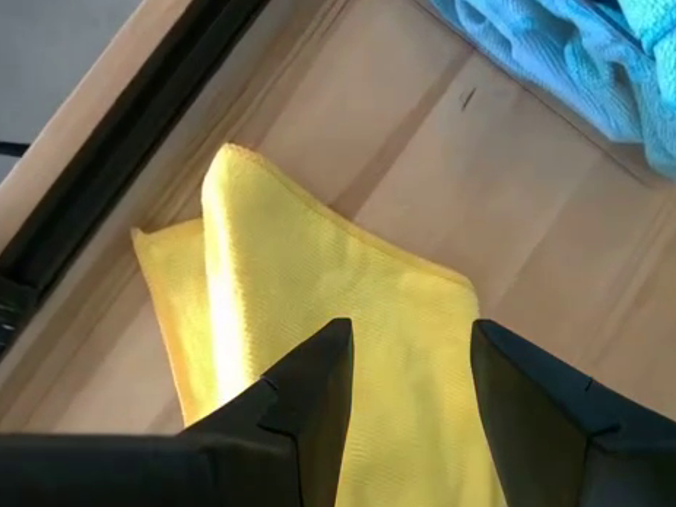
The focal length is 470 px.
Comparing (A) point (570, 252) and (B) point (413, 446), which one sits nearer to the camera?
(B) point (413, 446)

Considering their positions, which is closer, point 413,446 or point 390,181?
point 413,446

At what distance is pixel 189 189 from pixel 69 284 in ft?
0.236

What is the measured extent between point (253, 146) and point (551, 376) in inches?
7.66

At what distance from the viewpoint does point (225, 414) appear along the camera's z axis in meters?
0.064

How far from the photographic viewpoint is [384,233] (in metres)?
0.241

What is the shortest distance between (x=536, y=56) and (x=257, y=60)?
13.0cm

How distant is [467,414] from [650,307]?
0.410ft

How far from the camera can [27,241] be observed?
0.223 m

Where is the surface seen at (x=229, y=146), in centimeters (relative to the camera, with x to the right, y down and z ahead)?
(-4.8, -4.8, 21.9)

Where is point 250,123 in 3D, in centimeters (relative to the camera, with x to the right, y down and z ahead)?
(-4.2, -6.4, 23.7)

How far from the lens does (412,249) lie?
0.242 meters

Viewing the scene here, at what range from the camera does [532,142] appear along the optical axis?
0.244 m

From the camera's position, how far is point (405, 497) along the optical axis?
0.214 metres

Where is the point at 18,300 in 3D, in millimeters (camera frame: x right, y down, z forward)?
(-137, 20, 214)

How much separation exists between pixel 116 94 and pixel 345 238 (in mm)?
124

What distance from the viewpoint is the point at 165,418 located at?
9.32 inches

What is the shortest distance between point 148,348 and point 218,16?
0.530ft

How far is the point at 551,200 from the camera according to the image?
0.806 feet

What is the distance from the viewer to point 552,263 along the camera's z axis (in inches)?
9.69
